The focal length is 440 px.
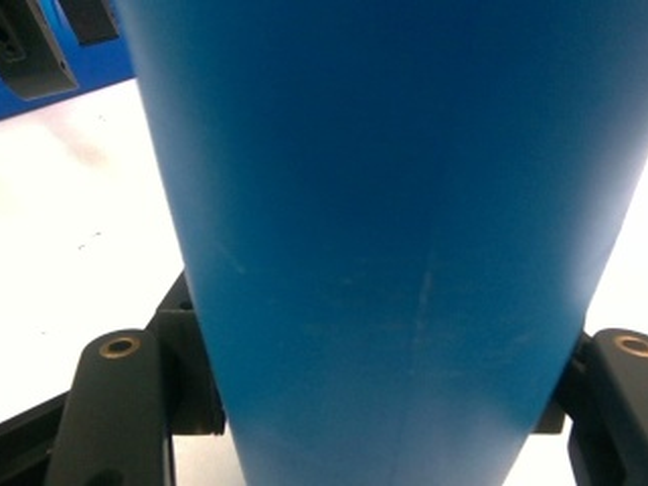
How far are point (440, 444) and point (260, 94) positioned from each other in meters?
0.057

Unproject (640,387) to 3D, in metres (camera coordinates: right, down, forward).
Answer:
(0.046, 0.021, 0.065)

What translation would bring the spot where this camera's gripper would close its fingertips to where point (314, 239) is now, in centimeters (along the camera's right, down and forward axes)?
(-0.7, -0.7, -6.5)

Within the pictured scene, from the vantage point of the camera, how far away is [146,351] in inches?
2.84

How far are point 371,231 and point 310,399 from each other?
29mm

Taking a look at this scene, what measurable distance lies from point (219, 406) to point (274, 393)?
0.067 ft

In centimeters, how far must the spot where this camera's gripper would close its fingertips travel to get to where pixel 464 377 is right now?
5.6

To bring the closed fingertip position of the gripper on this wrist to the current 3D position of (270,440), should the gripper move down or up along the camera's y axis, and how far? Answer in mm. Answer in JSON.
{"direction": "down", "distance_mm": 26}

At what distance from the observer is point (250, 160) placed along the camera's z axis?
0.044 m

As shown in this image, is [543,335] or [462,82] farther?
[543,335]

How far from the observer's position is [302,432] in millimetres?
67

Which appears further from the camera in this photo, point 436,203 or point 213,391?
point 213,391

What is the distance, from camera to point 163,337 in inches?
3.07

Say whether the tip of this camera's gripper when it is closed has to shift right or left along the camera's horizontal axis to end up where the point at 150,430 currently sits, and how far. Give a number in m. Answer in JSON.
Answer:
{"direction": "left", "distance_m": 0.028}

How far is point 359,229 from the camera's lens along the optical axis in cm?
4.6

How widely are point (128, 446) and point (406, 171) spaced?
0.155 ft

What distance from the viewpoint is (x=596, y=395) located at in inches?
2.71

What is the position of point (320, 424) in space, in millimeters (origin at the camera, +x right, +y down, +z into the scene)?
(0, 27, 65)

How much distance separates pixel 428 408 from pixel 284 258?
31mm

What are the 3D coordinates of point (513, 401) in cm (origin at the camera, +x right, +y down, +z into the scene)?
(2.8, 2.4, 6.6)

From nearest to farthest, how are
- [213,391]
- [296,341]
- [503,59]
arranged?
1. [503,59]
2. [296,341]
3. [213,391]

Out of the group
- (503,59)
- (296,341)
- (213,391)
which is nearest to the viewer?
(503,59)

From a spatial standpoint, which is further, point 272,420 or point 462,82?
point 272,420

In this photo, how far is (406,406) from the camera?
2.43 inches

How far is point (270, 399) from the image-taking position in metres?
0.065

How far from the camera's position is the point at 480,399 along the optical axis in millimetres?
63
